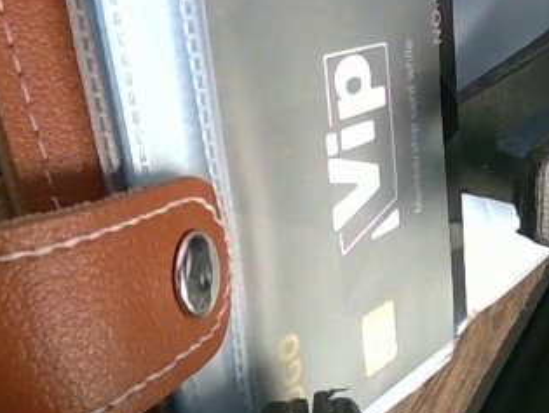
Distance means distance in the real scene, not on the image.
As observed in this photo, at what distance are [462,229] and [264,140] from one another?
0.201 feet

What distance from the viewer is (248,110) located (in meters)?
0.08

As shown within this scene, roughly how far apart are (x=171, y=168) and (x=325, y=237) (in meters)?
0.03

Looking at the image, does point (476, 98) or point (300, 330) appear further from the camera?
point (476, 98)

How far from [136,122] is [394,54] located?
5.3 centimetres

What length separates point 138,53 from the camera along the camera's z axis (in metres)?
0.07

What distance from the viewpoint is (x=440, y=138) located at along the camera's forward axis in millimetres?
123

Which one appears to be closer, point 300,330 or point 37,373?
point 37,373

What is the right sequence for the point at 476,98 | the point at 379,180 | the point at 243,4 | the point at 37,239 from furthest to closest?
1. the point at 476,98
2. the point at 379,180
3. the point at 243,4
4. the point at 37,239

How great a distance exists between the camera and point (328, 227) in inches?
3.83

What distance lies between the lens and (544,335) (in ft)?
0.74

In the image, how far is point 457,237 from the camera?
130mm

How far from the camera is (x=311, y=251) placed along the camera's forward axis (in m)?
0.10

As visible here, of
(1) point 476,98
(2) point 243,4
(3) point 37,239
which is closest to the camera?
(3) point 37,239

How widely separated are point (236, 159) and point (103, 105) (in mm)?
18

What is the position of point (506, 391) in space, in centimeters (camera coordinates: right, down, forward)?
(7.1, 5.7, 20.7)

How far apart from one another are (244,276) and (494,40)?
8.6cm

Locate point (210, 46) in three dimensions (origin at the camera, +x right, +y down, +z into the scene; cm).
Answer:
(-0.7, -1.8, 7.9)

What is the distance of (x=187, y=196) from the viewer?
0.07 m

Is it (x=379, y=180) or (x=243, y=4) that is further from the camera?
(x=379, y=180)

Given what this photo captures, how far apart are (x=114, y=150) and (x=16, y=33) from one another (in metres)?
0.01

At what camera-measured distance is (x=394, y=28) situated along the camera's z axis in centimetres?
10.9

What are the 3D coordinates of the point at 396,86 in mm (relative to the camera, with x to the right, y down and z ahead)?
(20, -20, 110)
